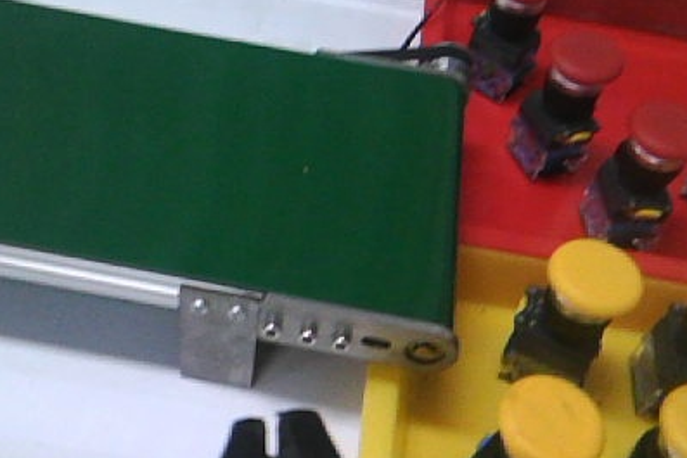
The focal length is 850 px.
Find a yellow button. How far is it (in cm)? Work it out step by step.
Location: (549, 424)
Edge pixels: (500, 427), (603, 427)
Apparent size = 603 − 500 = 103 px
Real size ≈ 3.7 cm
Depth = focal length × real size ÷ apparent size = 850 × 3.7 ÷ 103 = 30.5 cm
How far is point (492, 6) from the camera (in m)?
0.492
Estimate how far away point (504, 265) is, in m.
0.417
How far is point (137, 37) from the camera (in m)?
0.429
